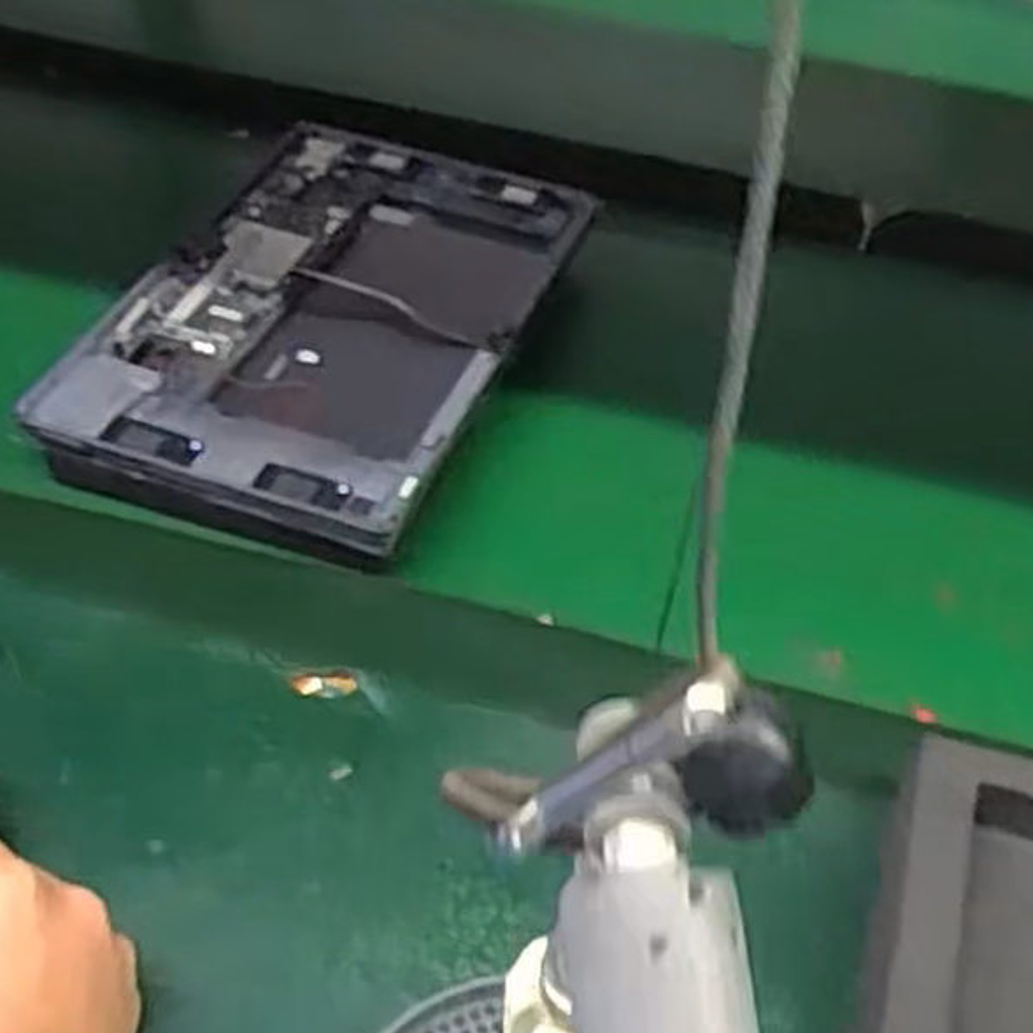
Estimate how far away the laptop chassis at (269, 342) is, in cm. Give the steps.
Opposite edges: (18, 419), (594, 200)
Actual size ≈ 27.8 cm
Size in pixels = √((594 − 18)² + (419 − 200)²) = 616 px
Focal length ≈ 1360 px
Distance from the camera = focal length × actual size / size in pixels = 1360 × 27.8 / 616 = 61.4 cm
